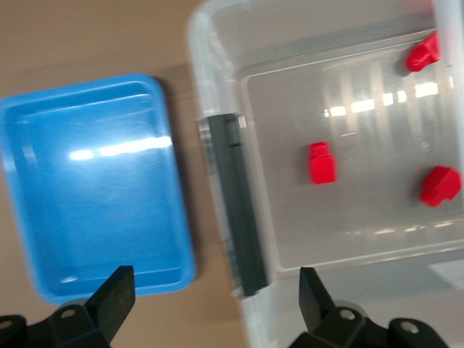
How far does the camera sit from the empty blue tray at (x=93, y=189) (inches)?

17.8 inches

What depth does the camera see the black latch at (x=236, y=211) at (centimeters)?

26.4 centimeters

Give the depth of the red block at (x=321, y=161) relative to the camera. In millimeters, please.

385 millimeters

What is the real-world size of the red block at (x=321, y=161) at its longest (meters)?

0.059 meters

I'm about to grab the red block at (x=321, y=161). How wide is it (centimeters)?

3.8 centimeters

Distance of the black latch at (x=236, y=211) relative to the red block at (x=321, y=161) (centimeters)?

17.7 centimeters

